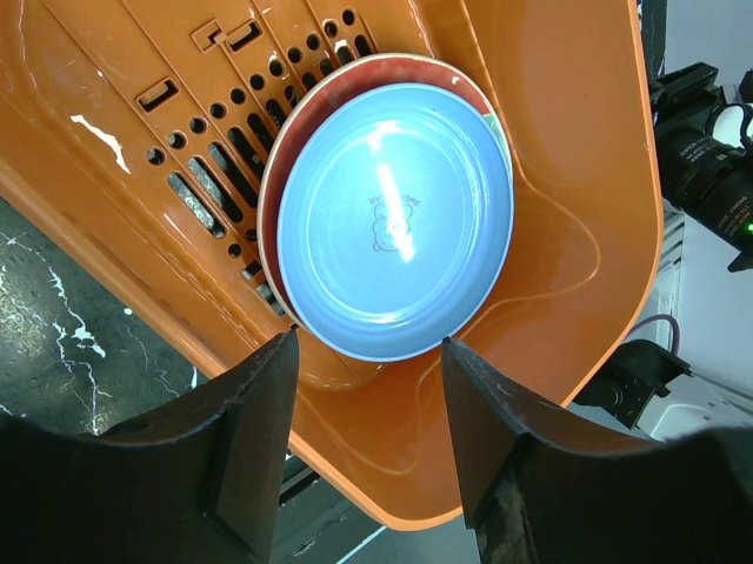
Given the gripper's current pointing direction, how far ahead of the fingertips is the bin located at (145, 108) (mm)? Roughly is fine. Tell me briefly. -> That'd be 166 mm.
How far does the arm still need to advance before the fingertips are even with the light blue plate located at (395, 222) (mm)? Roughly is fine. Tell me briefly. -> It's 181 mm.
How far left or right of the fingertips is the light blue plate (mm)? Roughly is fine. Tell me briefly. -> Maybe 14 mm right.
Side offset from my fingertips to the bin (mm)? Roughly is fine. Tell me briefly. -> Probably 134 mm left.
